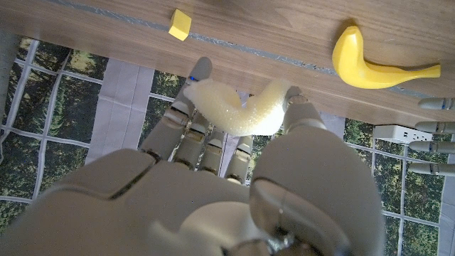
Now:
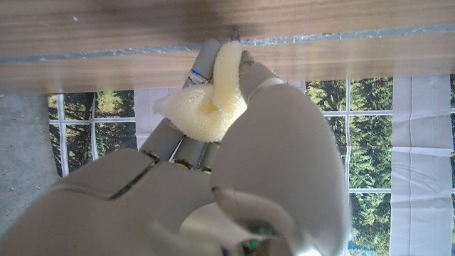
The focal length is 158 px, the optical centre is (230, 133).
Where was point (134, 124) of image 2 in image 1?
[100, 85]
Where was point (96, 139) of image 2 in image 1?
[58, 88]
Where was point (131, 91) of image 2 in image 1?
[107, 58]
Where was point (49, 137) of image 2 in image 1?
[9, 74]
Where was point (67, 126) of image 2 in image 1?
[31, 70]
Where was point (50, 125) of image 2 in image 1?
[14, 63]
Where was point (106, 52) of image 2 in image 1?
[89, 8]
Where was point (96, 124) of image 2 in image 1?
[63, 75]
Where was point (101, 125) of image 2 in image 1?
[67, 78]
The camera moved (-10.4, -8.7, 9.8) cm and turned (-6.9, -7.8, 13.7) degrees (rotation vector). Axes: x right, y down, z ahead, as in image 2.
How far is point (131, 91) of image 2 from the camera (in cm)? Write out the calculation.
In image 1: (107, 58)
Lens distortion: small, but non-square pixels can throw off triangulation
Estimated depth ~ 45.9 cm
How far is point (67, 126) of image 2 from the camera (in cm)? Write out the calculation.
In image 1: (31, 70)
Lens distortion: small, but non-square pixels can throw off triangulation
Estimated depth ~ 49.1 cm
